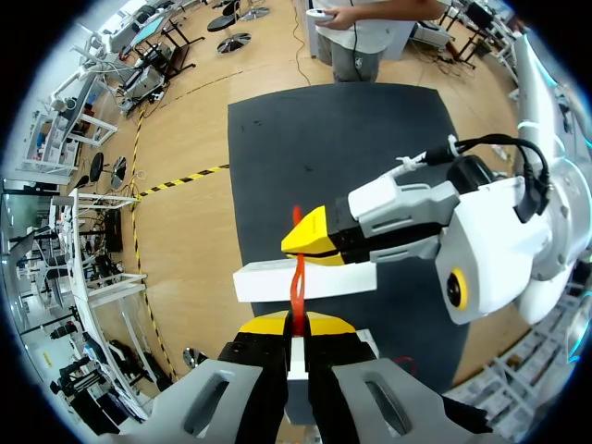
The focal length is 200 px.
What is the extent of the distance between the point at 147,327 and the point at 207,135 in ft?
6.639

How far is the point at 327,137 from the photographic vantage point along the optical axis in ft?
1.484

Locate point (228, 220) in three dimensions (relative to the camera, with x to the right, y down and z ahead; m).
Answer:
(-0.492, -0.056, 1.284)

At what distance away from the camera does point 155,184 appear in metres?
1.337

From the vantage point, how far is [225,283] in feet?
4.288

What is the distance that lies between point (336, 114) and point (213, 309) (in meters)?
1.498

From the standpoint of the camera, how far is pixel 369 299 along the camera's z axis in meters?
0.456

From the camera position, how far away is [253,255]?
476mm

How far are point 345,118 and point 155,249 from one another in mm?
1717

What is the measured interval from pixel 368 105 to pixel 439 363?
87.7 cm

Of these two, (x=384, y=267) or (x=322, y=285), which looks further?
(x=384, y=267)

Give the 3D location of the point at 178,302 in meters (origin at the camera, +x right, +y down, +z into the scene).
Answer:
(-1.055, 0.639, 1.361)

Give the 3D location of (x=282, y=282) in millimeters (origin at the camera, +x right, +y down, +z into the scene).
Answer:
(-34, 102, 359)

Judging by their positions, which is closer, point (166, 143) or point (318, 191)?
point (318, 191)

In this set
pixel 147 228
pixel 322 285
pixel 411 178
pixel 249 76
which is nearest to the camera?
pixel 322 285

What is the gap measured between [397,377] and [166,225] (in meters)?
1.715

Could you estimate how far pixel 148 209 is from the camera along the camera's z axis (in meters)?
1.354

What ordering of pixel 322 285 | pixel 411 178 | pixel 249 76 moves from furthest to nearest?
pixel 249 76
pixel 411 178
pixel 322 285

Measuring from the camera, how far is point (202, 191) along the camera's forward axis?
129.6 centimetres

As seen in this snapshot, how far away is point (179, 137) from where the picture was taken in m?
1.303

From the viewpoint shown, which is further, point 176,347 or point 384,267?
point 176,347

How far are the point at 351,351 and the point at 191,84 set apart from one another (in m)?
2.176

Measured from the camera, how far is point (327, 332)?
3.56 inches
